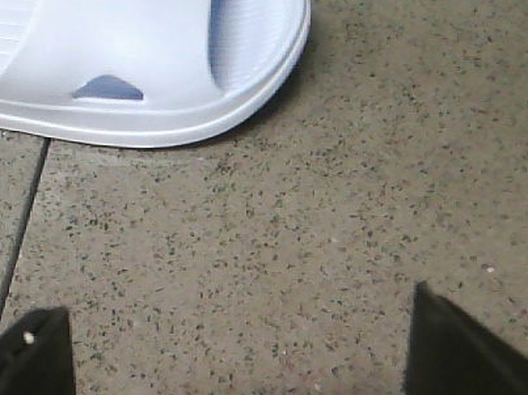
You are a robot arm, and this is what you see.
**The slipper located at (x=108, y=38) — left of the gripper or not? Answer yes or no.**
Yes.

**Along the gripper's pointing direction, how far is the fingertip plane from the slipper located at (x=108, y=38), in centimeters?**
18.3 centimeters from the fingertips.

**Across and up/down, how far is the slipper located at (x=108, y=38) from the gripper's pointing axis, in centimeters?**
The gripper should go 5.5 centimeters to the left and 2.8 centimeters up.

